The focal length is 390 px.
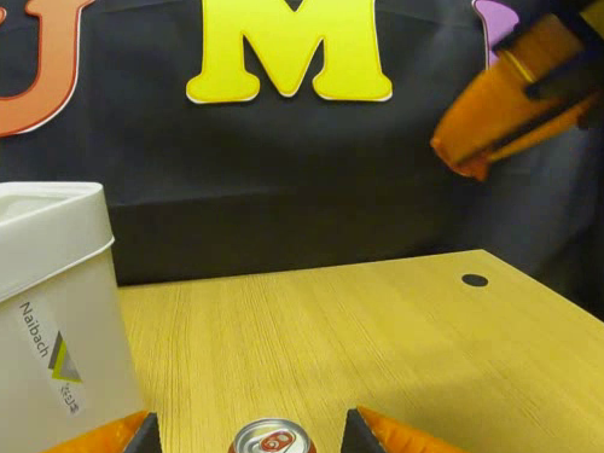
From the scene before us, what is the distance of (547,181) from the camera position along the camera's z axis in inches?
31.63

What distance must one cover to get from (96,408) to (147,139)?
1.503 ft

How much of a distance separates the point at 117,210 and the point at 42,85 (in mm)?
275

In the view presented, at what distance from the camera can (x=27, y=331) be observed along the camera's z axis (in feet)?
0.561

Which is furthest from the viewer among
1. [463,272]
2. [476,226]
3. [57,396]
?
[476,226]

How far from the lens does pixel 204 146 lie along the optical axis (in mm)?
581

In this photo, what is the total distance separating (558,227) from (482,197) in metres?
0.276

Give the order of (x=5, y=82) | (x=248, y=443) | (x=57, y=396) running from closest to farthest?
(x=57, y=396), (x=248, y=443), (x=5, y=82)

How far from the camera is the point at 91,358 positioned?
223mm

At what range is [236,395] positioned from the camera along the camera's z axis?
397mm

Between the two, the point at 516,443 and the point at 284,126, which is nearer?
the point at 516,443

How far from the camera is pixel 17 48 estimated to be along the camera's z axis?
0.441 m

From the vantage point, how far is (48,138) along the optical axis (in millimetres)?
500

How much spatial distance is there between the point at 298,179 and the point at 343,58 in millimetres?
250

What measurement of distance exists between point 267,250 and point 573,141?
811mm

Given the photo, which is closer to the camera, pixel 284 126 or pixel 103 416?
pixel 103 416

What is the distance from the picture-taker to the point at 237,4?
0.523 m

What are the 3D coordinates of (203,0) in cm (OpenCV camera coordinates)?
(-14.1, -41.7, 50.7)

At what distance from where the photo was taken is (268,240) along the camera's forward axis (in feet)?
2.241

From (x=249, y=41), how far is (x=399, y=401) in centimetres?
60.9

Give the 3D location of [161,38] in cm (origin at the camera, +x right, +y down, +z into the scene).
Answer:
(-20.7, -34.3, 51.2)

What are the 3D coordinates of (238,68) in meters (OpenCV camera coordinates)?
(-0.091, -0.284, 0.555)

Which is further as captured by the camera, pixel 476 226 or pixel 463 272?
pixel 476 226
